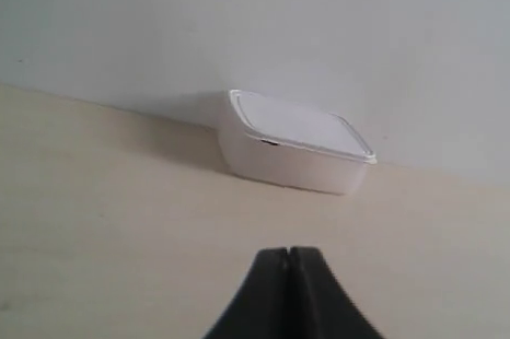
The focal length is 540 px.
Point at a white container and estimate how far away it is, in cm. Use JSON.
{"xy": [278, 141], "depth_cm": 60.6}
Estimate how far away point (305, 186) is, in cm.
65.2
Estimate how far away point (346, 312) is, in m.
0.088
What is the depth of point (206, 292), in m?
0.431
